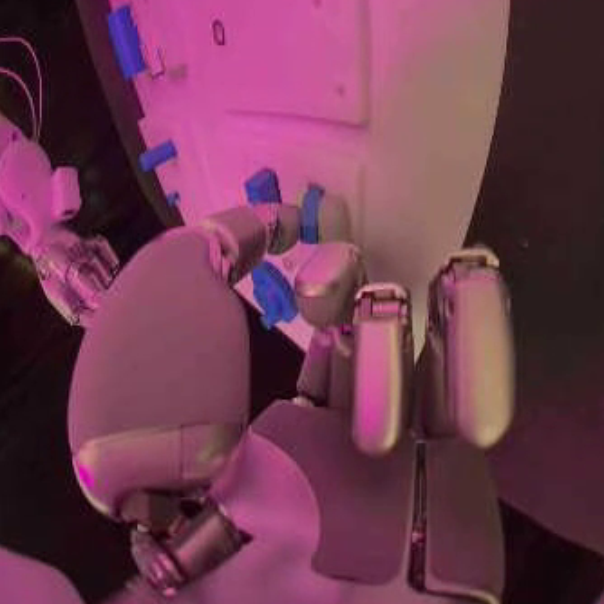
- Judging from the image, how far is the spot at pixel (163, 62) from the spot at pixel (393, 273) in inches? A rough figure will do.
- about 8 inches
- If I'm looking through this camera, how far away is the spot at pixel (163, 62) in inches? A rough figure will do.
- about 5 inches
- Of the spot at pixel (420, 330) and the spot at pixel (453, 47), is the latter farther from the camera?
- nope
